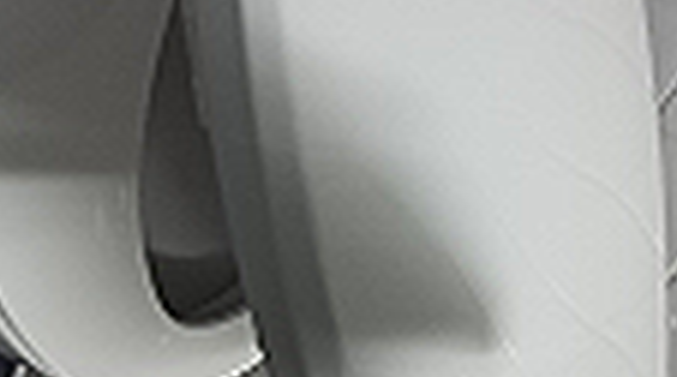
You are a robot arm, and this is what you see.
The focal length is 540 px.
Please identify which of the spot at pixel 110,344 and the spot at pixel 674,98 is nearest the camera. The spot at pixel 110,344.
Please identify which of the spot at pixel 8,368 and the spot at pixel 56,344 is nearest the camera. The spot at pixel 56,344.
how far away is the spot at pixel 56,350 from the camera in this shot
Report lengths in inches. 10.7 in.
The spot at pixel 8,368 and the spot at pixel 56,350: distance? Report lengths in inches. 30.3 in.
What distance is there between the spot at pixel 674,98 and the spot at pixel 56,344? Report lengths in inches. 16.5 in.
